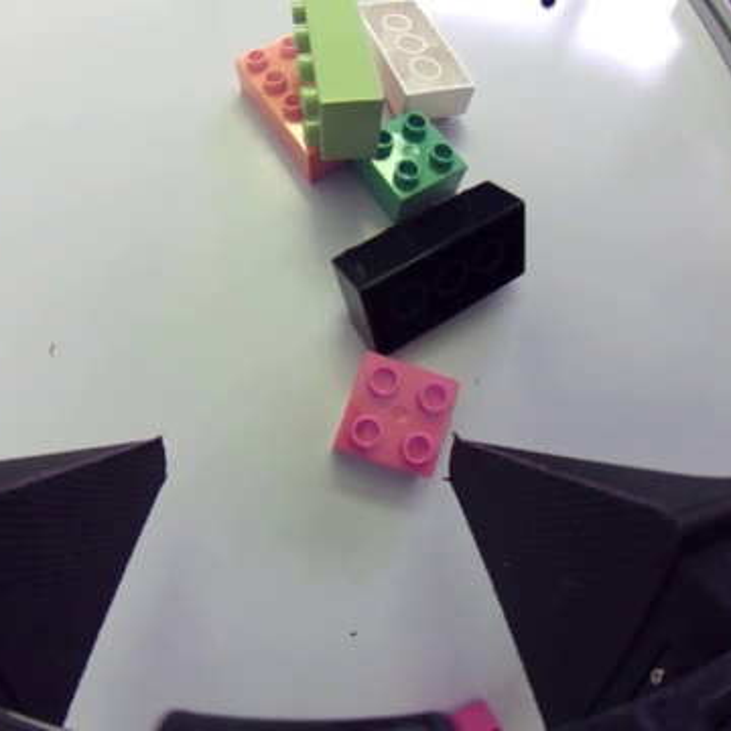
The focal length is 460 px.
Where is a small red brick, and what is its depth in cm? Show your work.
Location: (396, 413)
Edges: (348, 400), (447, 432)
Size in pixels = sqrt((447 - 348)**2 + (432 - 400)**2) = 104 px
Physical size ~ 3.2 cm
Distance from the camera = focal length * physical size / size in pixels = 460 * 3.2 / 104 = 14.2 cm
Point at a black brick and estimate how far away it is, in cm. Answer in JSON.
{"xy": [431, 264], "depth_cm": 13.3}
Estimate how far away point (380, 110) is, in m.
0.125
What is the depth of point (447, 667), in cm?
12.9
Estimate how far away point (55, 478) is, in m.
0.065
